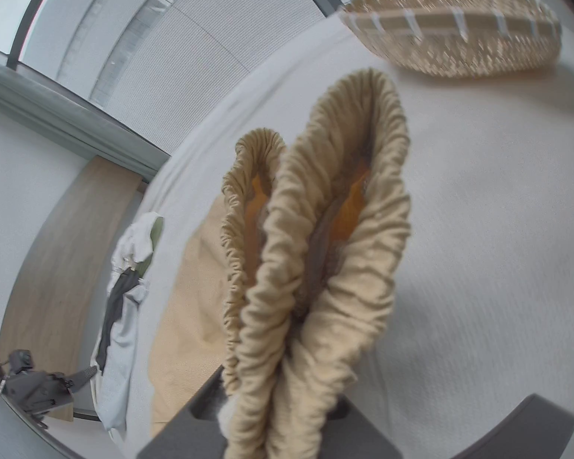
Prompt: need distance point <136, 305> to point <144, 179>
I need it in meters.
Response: 1.209 meters.

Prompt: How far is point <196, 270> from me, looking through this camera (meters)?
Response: 0.207 meters.

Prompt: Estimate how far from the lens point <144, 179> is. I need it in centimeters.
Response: 116.7 centimeters.

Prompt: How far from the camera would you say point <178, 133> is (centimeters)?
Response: 108.9 centimeters.

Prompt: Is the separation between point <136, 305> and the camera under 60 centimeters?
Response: Yes.

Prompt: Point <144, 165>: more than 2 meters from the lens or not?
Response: No.

